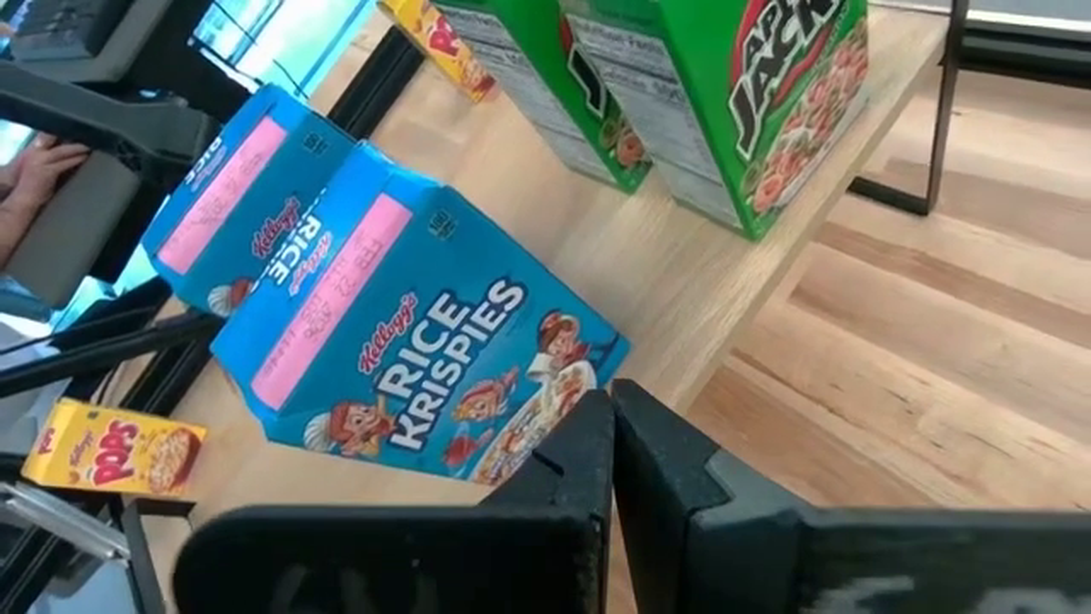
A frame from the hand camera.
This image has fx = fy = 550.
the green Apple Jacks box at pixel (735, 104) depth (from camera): 15.7 cm
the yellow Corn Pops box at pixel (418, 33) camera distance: 50.7 cm
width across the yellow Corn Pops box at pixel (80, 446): 7.8 cm
